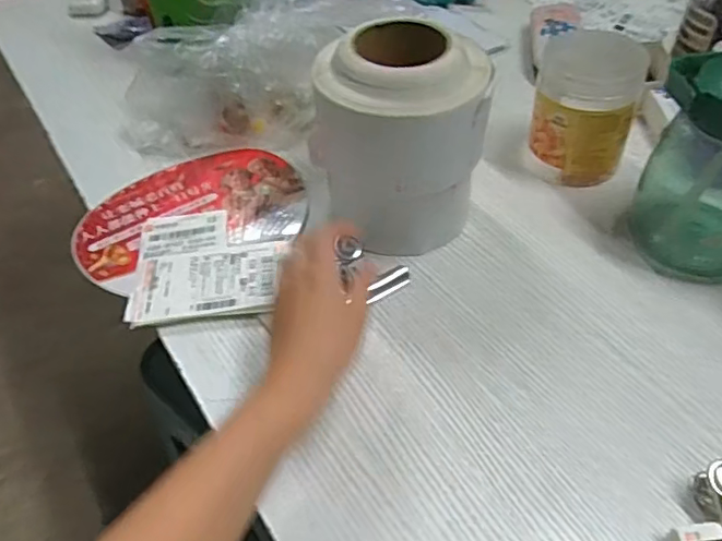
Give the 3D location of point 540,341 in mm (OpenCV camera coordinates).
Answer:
(146, 58, 498)

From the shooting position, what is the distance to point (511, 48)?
0.802 meters

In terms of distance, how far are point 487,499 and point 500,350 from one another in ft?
0.404

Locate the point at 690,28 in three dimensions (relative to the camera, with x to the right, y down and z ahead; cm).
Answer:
(35.6, -26.1, 65.9)

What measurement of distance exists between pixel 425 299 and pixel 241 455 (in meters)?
0.235

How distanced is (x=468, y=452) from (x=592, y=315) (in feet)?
0.537

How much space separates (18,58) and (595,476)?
88.3 cm

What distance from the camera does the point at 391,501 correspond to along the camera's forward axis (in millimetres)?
424

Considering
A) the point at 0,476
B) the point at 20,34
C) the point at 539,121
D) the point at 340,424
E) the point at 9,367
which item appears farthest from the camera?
the point at 9,367

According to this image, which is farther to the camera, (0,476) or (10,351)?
(10,351)

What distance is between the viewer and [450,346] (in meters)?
0.506

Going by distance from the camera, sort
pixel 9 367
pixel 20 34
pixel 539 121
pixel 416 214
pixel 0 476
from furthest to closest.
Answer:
pixel 9 367 > pixel 0 476 > pixel 20 34 > pixel 539 121 > pixel 416 214

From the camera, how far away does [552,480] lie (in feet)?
1.390

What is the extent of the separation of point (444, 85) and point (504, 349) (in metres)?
0.212

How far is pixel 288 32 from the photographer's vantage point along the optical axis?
0.639m

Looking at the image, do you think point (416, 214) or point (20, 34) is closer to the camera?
point (416, 214)

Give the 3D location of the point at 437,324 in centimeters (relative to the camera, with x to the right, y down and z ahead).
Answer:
(6.5, 4.6, 52.1)

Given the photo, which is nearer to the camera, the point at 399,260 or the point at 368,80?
the point at 368,80

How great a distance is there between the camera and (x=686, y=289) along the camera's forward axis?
1.713 ft

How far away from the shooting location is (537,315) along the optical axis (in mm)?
516

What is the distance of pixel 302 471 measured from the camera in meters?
0.438

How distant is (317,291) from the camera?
0.413 m

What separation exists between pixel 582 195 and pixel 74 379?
121.1 cm
